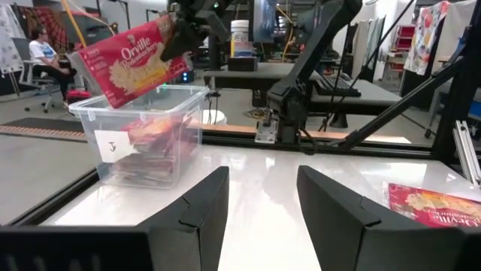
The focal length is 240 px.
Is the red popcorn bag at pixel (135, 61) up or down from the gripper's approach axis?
up
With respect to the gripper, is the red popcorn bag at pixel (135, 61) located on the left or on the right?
left
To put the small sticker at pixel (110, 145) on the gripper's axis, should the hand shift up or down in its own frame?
down
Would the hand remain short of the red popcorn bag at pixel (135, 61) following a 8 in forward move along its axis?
Yes
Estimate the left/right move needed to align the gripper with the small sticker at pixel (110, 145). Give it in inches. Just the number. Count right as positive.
-9.2
